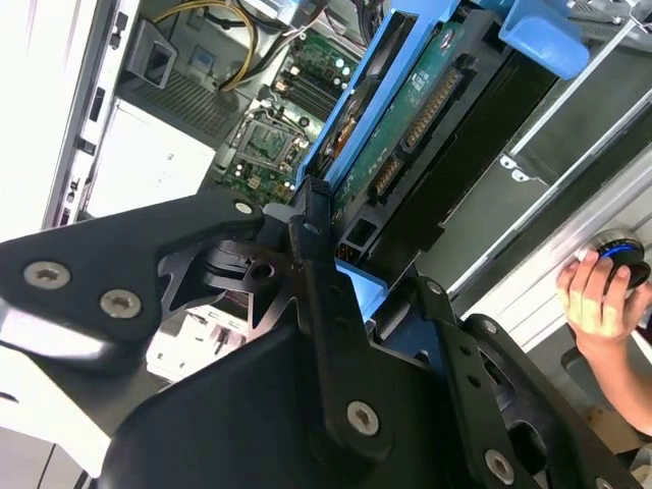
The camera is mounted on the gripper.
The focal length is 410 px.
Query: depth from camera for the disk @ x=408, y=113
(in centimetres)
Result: 11.5
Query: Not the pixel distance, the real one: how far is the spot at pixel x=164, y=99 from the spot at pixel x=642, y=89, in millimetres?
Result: 358
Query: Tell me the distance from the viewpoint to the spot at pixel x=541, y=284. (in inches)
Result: 22.3
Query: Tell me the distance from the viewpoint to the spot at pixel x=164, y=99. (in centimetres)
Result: 32.7
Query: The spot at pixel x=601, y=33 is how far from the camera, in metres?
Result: 0.315
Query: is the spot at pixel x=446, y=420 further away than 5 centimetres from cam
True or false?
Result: true
